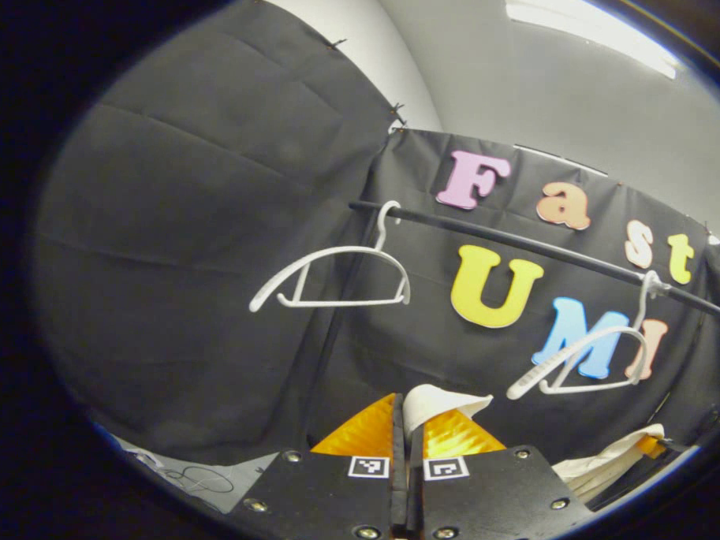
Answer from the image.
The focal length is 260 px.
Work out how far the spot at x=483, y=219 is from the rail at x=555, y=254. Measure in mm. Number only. 721
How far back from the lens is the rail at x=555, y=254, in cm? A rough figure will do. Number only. 28
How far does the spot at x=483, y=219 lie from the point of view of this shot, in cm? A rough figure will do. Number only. 93
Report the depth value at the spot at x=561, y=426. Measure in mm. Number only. 604
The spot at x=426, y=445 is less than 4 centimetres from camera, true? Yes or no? no
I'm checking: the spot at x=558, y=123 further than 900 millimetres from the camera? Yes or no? yes
